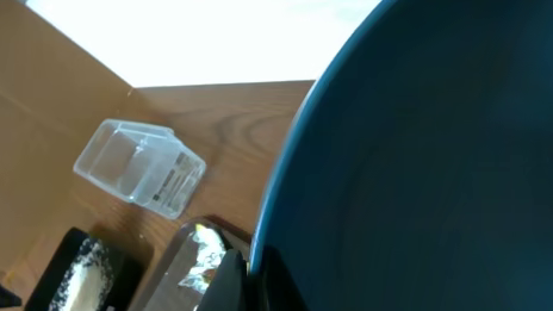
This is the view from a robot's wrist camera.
Q: How far is pixel column 417, row 30 from me, looking through this camera? Answer in cm.
A: 10.8 centimetres.
Q: From where the camera sits, does pixel column 49, row 279 lie nearer than pixel column 468, row 310?
A: No.
Q: Let me know the depth of pixel column 23, row 242. Answer in cm.
A: 95.4 centimetres.
Q: Need to know the nearer one: pixel column 422, row 126 or pixel column 39, row 2.
A: Pixel column 422, row 126.
Q: What depth does the camera see pixel column 141, row 26 at? Answer in cm.
A: 72.0 centimetres.
